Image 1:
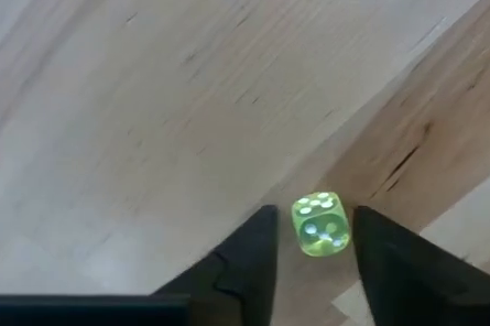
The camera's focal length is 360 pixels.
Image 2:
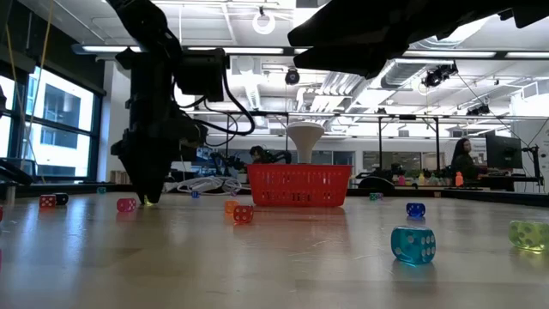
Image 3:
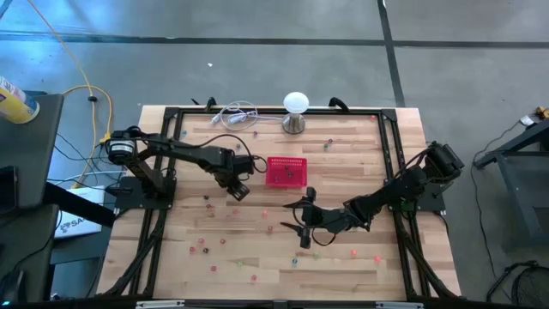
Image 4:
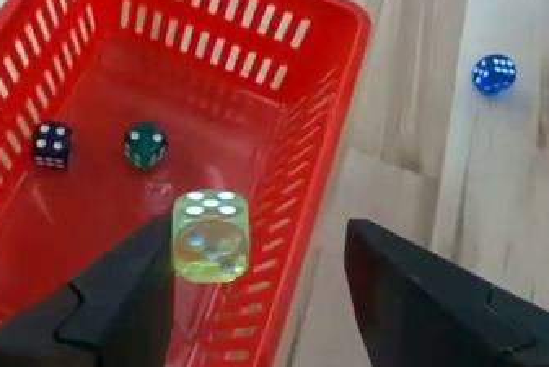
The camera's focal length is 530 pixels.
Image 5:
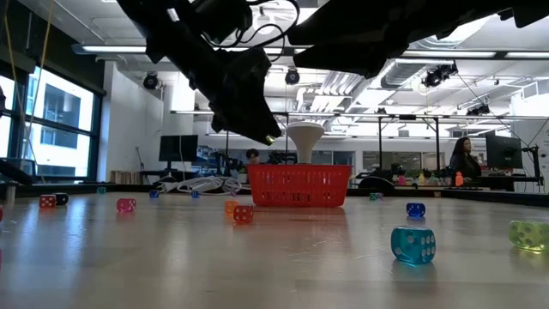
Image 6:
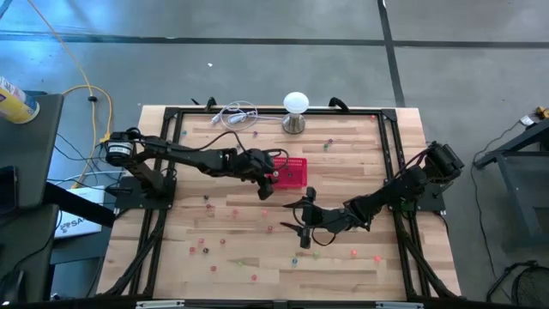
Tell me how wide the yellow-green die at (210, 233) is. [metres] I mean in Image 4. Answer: roughly 0.014 m
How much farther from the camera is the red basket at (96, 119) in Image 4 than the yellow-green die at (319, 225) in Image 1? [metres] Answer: 0.114 m
